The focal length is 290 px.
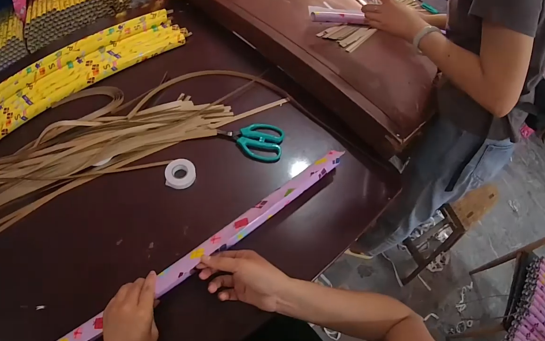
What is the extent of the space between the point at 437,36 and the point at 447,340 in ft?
4.45

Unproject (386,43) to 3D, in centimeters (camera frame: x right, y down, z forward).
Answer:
(32.1, -35.7, 71.7)

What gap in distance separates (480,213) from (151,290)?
109.1 centimetres

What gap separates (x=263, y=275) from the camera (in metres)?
0.35

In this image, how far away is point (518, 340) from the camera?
0.60 m

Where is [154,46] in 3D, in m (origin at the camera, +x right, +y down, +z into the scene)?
(-0.308, -0.313, 0.651)

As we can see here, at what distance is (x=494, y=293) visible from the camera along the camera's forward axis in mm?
1149

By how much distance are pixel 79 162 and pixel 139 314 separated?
12.60 inches

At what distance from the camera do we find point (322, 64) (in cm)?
60.3

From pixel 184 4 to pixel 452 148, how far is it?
2.949 feet

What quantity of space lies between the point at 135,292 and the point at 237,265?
14.2cm

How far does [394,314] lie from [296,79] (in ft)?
1.78

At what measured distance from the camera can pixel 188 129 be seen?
540mm

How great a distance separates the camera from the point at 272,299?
340mm

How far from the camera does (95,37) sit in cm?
60.5

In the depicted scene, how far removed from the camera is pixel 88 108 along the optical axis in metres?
0.54

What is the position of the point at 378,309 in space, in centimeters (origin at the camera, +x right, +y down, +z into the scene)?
(13.9, 18.8, 33.7)

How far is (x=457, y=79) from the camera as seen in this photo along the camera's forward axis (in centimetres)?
40.7
